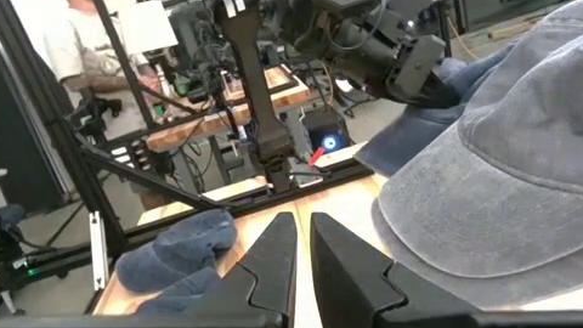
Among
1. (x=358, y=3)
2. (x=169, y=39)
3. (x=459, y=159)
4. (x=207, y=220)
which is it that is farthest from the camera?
(x=169, y=39)

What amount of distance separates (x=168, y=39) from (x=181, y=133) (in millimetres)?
470

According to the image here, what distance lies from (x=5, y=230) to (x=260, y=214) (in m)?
0.534

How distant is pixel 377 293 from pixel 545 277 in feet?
0.695

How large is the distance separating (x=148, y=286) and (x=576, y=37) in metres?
0.623

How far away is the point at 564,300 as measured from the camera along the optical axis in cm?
23.5

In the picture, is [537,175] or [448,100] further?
[448,100]

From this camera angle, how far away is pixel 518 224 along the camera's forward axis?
23.0cm

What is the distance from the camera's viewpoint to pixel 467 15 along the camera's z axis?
4.429 meters

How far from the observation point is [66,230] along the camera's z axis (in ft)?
10.676

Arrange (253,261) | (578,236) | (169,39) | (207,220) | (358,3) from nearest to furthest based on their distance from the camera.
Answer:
(253,261)
(578,236)
(358,3)
(207,220)
(169,39)

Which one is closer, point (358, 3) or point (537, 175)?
point (537, 175)

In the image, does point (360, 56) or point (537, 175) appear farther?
point (360, 56)

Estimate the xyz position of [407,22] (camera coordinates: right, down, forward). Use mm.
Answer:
(98, -120, 340)

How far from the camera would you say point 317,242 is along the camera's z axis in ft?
0.306

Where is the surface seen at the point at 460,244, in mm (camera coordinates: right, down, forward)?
(101, 49, 240)

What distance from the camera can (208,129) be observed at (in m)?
1.756

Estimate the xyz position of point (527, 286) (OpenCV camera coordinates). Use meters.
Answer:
(0.134, 0.070, 0.228)

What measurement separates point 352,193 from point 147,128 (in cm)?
145.8

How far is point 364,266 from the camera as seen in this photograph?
0.242 ft

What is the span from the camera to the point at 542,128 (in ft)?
0.753

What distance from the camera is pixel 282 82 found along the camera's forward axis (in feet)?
6.426

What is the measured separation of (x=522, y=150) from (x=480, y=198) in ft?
0.120
